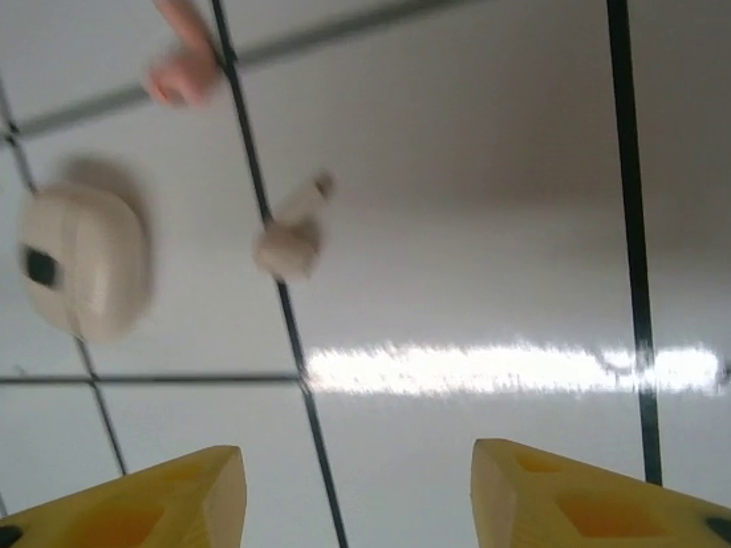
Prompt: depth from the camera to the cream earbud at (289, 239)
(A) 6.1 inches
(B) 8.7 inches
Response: A

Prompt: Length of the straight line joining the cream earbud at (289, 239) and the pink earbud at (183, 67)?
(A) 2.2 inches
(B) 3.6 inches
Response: A

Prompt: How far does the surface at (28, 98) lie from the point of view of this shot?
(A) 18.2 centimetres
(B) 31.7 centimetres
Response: A

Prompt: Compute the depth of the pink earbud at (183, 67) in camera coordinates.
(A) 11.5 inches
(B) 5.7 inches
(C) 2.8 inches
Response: B

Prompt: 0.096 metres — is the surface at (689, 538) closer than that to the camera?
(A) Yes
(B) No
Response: A

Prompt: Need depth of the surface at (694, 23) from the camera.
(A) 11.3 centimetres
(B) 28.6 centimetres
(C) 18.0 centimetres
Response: A

